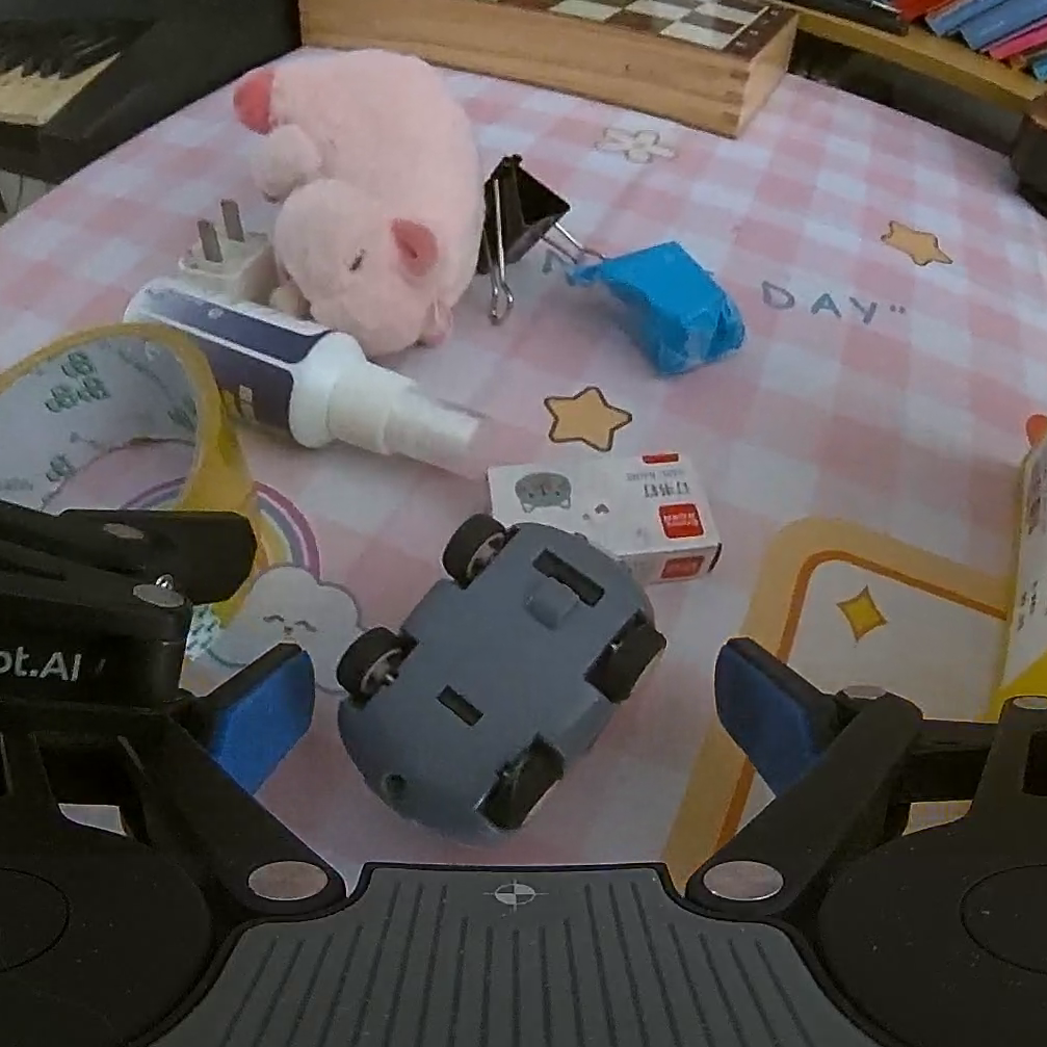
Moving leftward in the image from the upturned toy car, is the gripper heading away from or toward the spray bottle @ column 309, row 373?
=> Toward
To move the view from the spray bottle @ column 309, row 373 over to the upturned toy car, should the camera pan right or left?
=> Right
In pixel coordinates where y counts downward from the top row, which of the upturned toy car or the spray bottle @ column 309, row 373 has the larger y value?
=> The upturned toy car
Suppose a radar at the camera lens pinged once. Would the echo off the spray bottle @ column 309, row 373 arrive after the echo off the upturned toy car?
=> Yes
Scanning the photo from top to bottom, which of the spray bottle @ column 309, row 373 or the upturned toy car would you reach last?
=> The upturned toy car
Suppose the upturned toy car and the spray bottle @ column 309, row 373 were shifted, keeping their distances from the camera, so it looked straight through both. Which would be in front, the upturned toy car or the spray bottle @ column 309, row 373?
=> The upturned toy car
